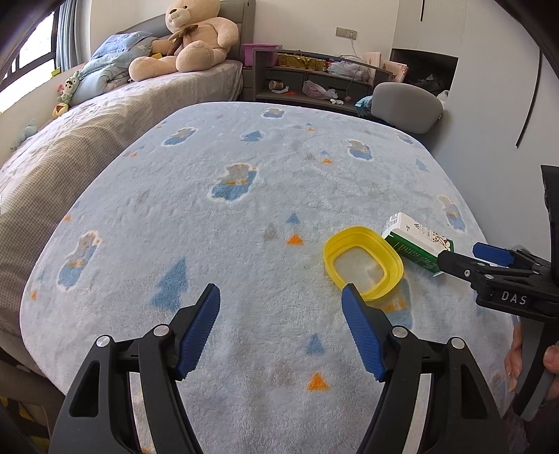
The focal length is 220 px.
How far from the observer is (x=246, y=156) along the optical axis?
0.307 meters

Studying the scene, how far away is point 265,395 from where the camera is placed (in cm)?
12.0

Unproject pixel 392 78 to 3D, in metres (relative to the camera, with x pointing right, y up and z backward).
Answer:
(0.835, 1.196, -1.102)

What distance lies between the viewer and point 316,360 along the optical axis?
13.9 cm

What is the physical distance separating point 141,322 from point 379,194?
315mm

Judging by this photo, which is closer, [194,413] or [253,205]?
[194,413]

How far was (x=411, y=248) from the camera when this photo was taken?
0.185 meters

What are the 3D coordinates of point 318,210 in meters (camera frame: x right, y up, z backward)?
(0.043, 0.031, -0.240)

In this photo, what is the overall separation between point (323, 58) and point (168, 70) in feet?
3.635

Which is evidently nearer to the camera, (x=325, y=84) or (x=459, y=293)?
(x=459, y=293)

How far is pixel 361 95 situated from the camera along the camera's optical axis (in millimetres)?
1211

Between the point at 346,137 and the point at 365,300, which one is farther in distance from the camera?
the point at 346,137

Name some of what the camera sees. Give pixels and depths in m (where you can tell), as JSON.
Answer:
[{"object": "fleecy blue blanket", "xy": [244, 195], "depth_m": 0.248}, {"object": "yellow plastic lid", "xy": [363, 266], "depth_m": 0.196}, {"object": "big teddy bear", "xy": [188, 38]}]

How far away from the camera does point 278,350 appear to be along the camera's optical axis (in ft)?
0.468

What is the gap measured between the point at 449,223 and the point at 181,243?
0.362 meters

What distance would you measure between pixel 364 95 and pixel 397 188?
4.549 ft

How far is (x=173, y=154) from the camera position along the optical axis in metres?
0.307

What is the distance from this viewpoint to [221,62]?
982mm
